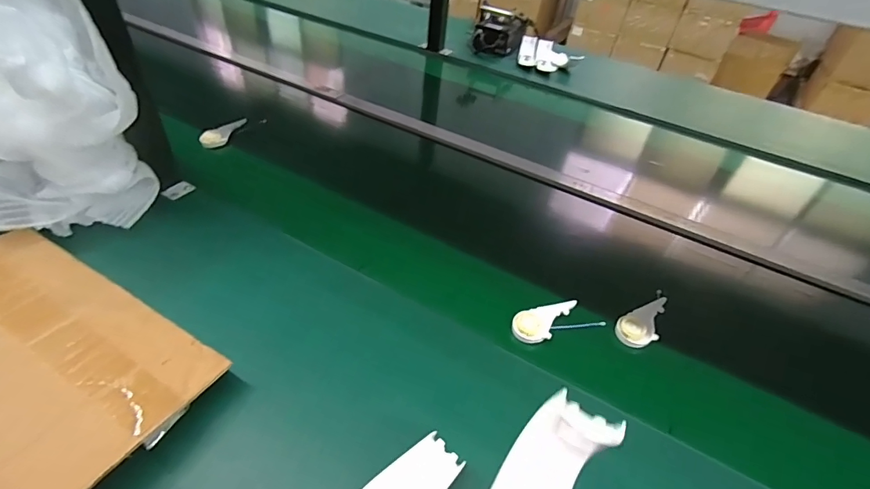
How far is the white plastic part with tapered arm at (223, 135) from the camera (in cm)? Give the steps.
Edge pixels: (198, 139), (247, 122)
Real size ≈ 10.1 cm
Apparent size = √((247 − 198)² + (139 − 122)²) = 52 px
Focal length ≈ 420 px
Depth = focal length × real size / apparent size = 420 × 10.1 / 52 = 81.6 cm
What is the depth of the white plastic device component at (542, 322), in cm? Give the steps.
Edge pixels: (512, 320), (576, 304)
Real size ≈ 8.9 cm
Apparent size = √((576 − 512)² + (320 − 304)²) = 66 px
Depth = focal length × real size / apparent size = 420 × 8.9 / 66 = 56.6 cm
